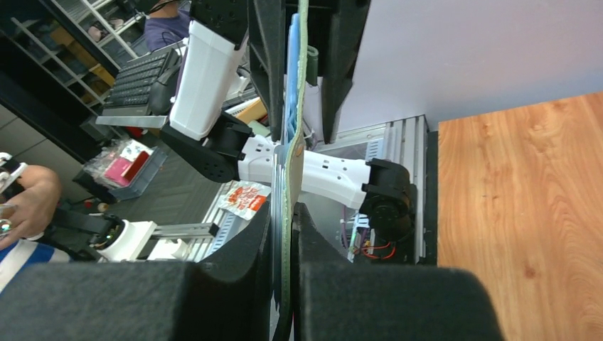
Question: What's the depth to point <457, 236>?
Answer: 48.2 cm

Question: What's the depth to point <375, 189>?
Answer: 43.0 cm

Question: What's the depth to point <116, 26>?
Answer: 363.4 cm

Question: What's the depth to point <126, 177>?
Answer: 318.7 cm

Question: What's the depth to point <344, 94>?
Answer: 17.6 cm

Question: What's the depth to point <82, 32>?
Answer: 352.7 cm

